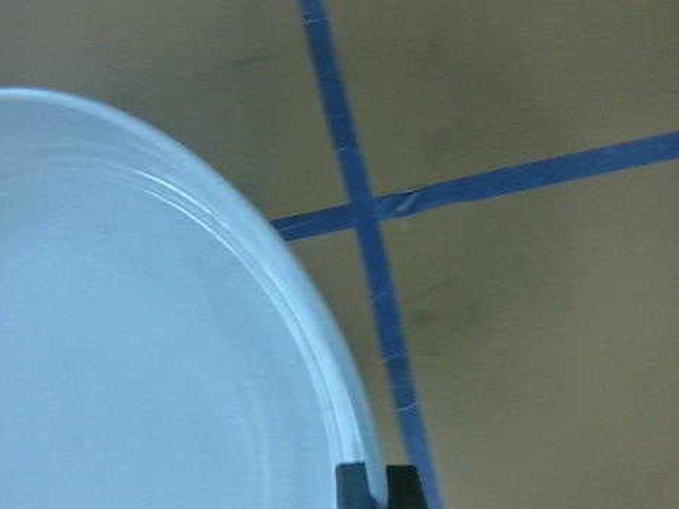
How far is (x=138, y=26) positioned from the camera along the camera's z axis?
0.880 ft

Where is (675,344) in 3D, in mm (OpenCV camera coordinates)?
(131, 35, 259)

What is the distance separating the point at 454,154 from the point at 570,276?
6.6 cm

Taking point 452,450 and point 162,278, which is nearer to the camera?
point 162,278

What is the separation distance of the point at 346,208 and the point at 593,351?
0.372 feet

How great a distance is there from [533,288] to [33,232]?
0.18 metres

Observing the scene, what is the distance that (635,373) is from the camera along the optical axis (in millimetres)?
262

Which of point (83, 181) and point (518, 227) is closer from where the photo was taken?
point (83, 181)

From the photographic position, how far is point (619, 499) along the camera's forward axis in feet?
0.89

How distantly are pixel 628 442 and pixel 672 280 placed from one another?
6.8 centimetres

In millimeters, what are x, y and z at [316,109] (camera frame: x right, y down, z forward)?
(-9, -58, 264)

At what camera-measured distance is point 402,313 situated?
271mm

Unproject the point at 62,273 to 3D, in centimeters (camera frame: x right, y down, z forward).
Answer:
(-7.7, 0.5, 18.4)

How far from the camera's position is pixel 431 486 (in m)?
0.28

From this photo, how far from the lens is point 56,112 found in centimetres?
18.1

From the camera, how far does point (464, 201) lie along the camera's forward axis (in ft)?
0.86

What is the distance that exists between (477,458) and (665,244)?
0.371ft

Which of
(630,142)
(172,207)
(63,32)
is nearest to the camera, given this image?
(172,207)

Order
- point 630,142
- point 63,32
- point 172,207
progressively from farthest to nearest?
point 63,32
point 630,142
point 172,207

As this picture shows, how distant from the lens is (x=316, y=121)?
0.870 feet

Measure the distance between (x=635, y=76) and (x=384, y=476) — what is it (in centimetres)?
18.2

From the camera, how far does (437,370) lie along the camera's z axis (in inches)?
10.73
